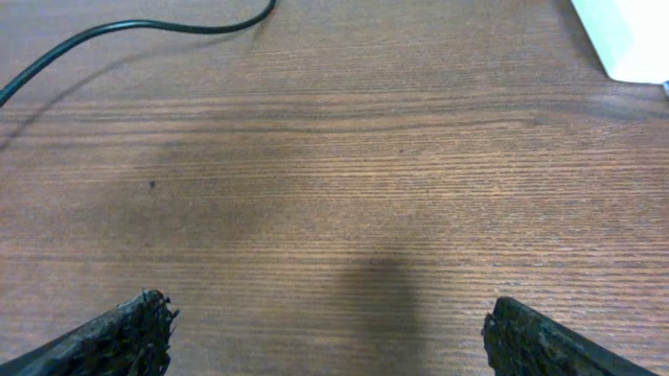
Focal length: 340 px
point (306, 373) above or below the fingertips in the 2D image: below
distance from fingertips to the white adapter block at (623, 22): 20.1 cm
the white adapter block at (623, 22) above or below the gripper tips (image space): above
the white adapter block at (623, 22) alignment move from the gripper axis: right by 14.5 cm, up by 7.6 cm
